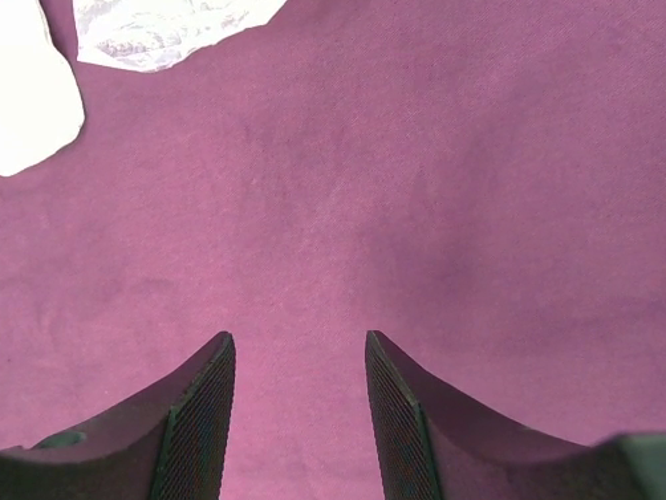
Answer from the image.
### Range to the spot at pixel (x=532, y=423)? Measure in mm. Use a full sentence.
Seen from the camera, the spot at pixel (x=532, y=423) lies at a depth of 195 millimeters.

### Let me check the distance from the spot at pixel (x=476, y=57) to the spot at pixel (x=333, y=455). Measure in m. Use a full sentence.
The straight-line distance between the spot at pixel (x=476, y=57) and the spot at pixel (x=333, y=455) is 0.165 meters.

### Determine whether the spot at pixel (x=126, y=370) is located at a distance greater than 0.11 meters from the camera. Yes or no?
yes

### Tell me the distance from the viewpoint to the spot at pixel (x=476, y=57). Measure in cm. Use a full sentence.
Measured from the camera, the spot at pixel (x=476, y=57) is 17.8 centimeters away.

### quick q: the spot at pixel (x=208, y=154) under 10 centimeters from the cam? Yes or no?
no

